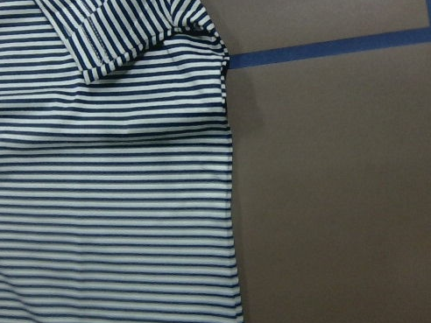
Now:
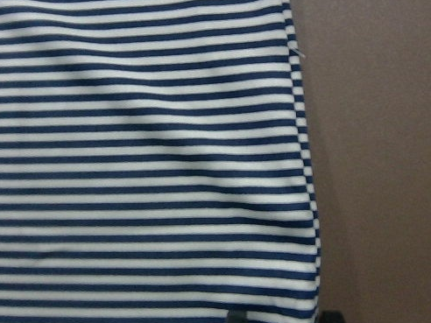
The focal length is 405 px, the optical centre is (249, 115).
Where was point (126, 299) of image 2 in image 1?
out of view
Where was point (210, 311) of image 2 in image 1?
out of view
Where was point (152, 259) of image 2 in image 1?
out of view
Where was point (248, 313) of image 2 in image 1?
out of view
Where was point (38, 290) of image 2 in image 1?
out of view
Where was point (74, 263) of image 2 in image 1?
out of view
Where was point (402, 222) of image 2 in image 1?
out of view
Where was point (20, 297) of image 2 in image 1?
out of view
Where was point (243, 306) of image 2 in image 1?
out of view
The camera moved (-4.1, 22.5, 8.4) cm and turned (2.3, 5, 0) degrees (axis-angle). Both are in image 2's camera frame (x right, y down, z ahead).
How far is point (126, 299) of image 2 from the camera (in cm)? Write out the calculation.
In image 1: out of view, so can't triangulate
Estimated depth ~ 15.6 cm
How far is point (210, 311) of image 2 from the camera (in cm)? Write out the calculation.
In image 1: out of view, so can't triangulate
Estimated depth ~ 15.1 cm
